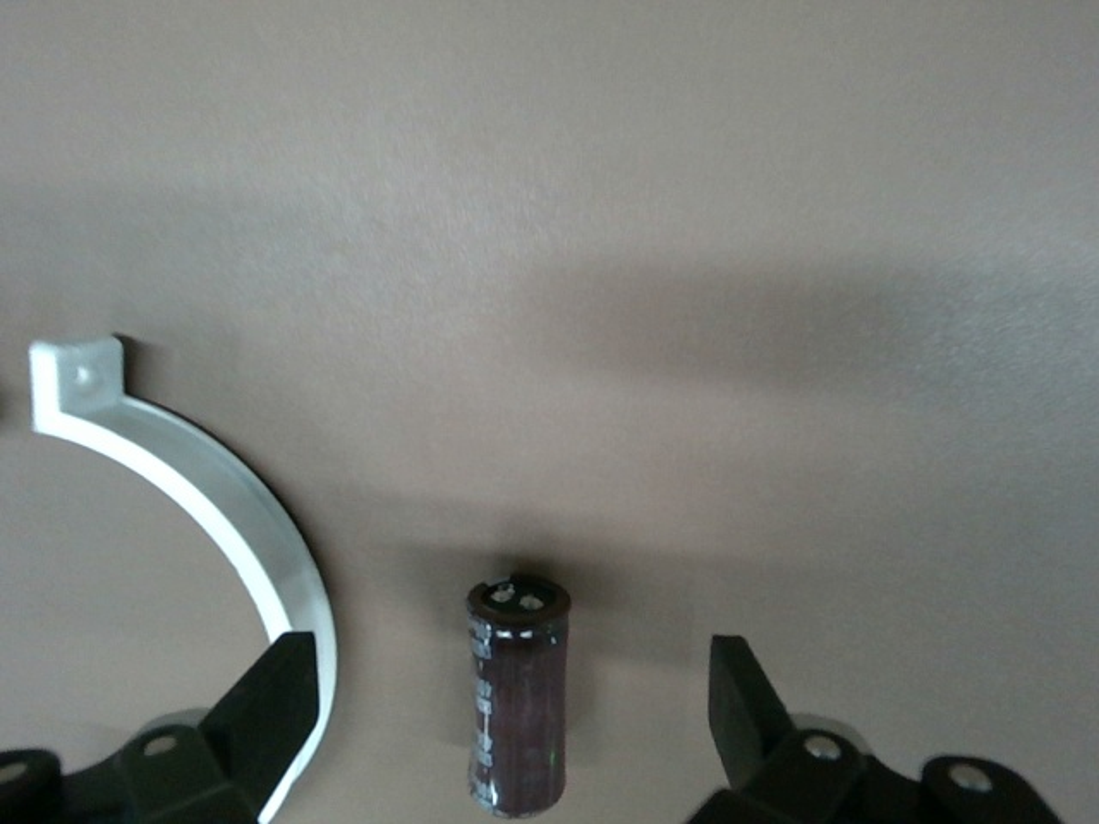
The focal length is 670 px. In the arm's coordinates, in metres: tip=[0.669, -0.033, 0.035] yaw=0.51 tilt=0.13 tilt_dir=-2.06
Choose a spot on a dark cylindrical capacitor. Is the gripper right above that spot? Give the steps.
Dark cylindrical capacitor: at (517, 692)
Spot straight below the gripper: (521, 646)
Error right in the image ~ -0.002 m
Error up in the image ~ -0.014 m
Image right, in the arm's axes = (cos(yaw), sin(yaw)) = (cos(0.51), sin(0.51)) = (0.873, 0.488)
Image up, in the arm's axes = (-sin(yaw), cos(yaw)) = (-0.488, 0.873)
Move = error right * image right + error up * image up = -0.002 * (0.873, 0.488) + (-0.014) * (-0.488, 0.873) = (0.005, -0.013) m
Target = tip + move = (0.669, -0.033) + (0.005, -0.013) = (0.674, -0.046) m
Distance to move = sqrt(0.005**2 + (-0.013)**2) = 0.014 m
Lined up (within 0.02 m)? 0.014 < 0.02, so yes
